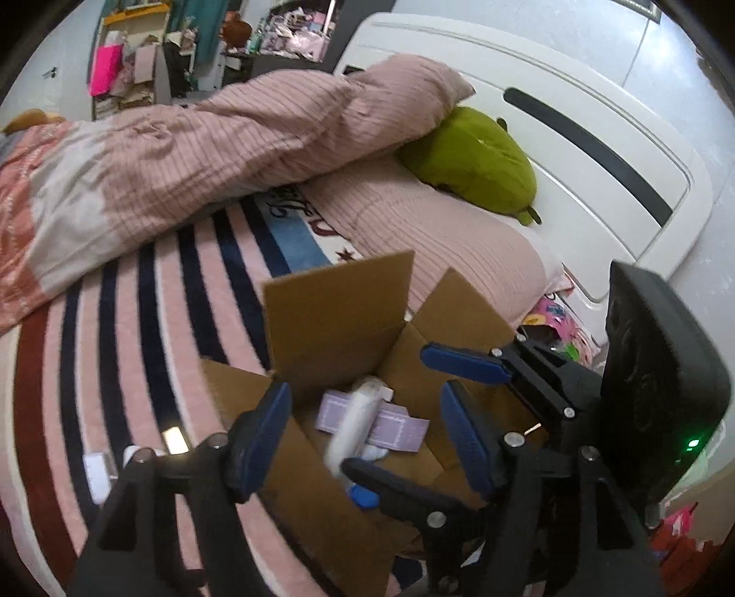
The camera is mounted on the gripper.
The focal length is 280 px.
From where this photo was taken, how far away is the spot at (387, 151)? -> approximately 548 mm
Give a pixel on the white headboard, and its distance along the optical axis in mm. -> (574, 138), 438 mm
Is a green plush visible? Write 1 for yes and 0 for no. -> 1
From where this photo was taken, how far away is the spot at (308, 125)? -> approximately 345 mm
Give the pixel coordinates of the open cardboard box. -> (340, 317)
